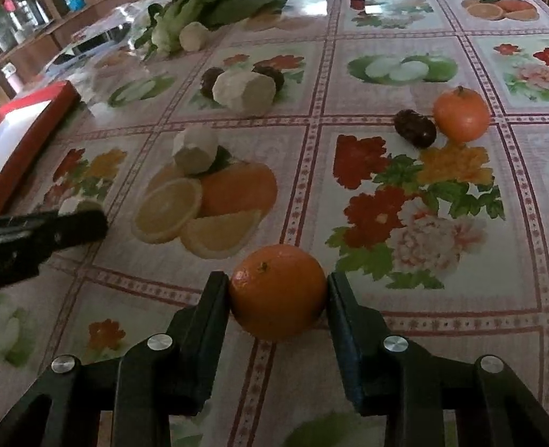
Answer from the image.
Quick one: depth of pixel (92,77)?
35.4 centimeters
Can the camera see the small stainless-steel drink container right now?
nope
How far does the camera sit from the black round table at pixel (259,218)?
The camera can't see the black round table from here.
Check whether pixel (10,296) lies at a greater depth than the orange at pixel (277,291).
yep
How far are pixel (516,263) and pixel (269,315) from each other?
11.0 centimeters
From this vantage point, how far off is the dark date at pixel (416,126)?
15.9 centimeters
